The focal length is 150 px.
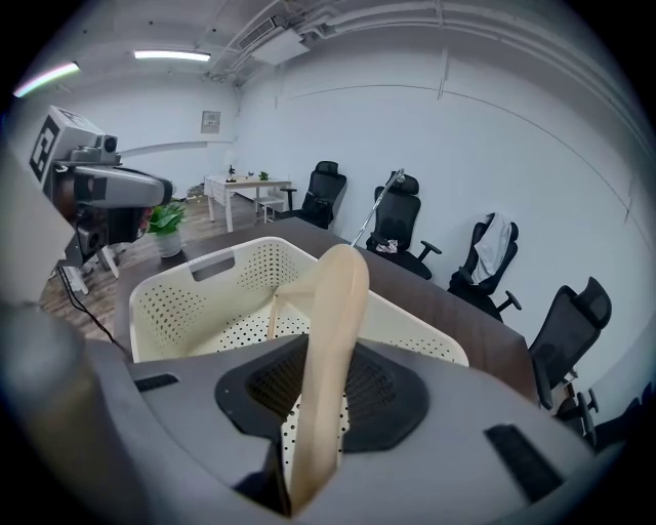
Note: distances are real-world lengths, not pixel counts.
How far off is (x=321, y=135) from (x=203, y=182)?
3469mm

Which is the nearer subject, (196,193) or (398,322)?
(398,322)

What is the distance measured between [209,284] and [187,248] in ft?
1.232

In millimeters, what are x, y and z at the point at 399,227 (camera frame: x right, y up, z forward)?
(717, 331, 1453)

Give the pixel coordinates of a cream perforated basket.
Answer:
[204,270]

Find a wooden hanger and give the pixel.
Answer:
(333, 337)

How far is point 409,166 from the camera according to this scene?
4.425 ft

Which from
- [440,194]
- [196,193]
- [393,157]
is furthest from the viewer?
[196,193]

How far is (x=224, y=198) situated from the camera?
1.552 m

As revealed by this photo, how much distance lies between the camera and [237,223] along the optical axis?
7.888ft

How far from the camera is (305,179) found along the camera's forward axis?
7.338 feet

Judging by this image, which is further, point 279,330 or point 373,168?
point 373,168

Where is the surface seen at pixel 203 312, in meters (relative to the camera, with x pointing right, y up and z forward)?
(-0.212, -0.089, 0.217)

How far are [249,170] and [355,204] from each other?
2.890 m

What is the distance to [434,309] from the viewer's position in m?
0.398

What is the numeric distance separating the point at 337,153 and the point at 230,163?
4.425ft

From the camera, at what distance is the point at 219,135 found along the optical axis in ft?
9.258

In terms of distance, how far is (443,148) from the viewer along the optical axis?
1.078 m

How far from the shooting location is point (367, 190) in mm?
1728
